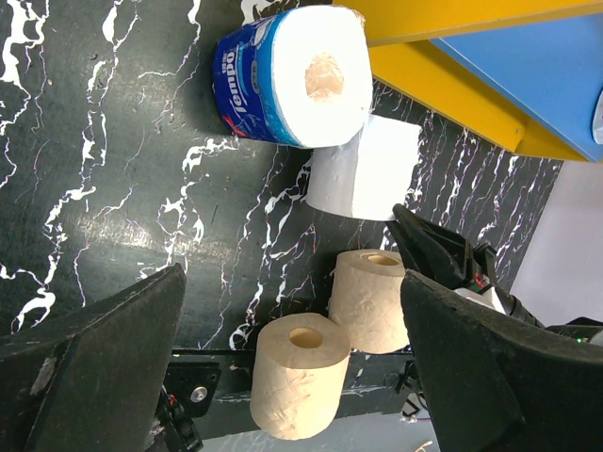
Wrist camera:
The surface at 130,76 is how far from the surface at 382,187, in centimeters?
That's roughly 25.0 centimeters.
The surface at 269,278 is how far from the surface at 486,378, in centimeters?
That's roughly 38.3 centimeters.
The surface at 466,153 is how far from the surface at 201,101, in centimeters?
That's roughly 47.1 centimeters.
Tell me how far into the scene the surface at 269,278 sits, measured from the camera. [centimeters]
Looks like 45.6 centimeters.
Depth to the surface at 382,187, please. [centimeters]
About 36.8 centimeters from the camera.
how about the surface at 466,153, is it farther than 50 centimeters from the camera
yes
